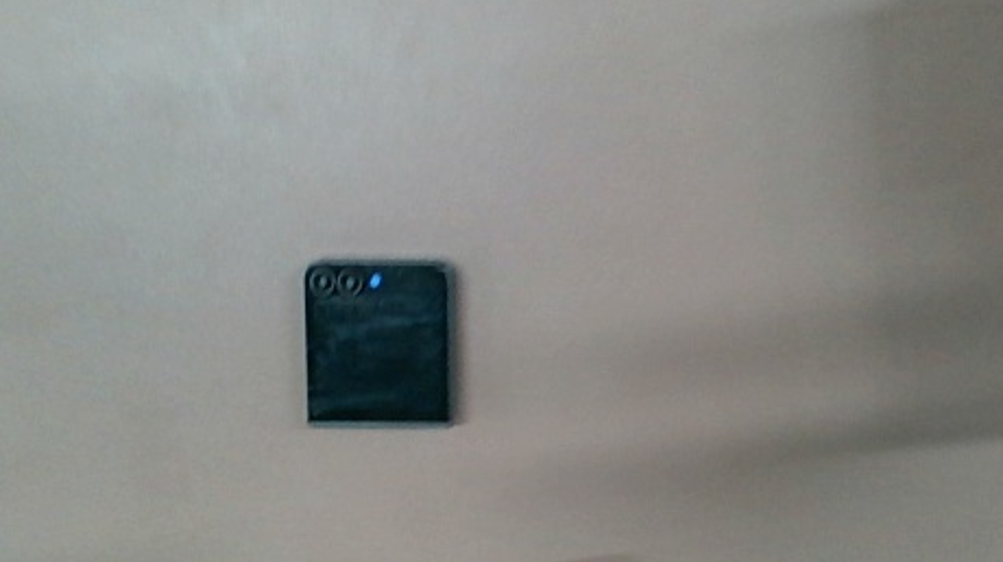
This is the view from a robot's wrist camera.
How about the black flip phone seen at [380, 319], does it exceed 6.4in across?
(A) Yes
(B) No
(B) No
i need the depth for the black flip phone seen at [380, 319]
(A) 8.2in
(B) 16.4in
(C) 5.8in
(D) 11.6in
(B) 16.4in
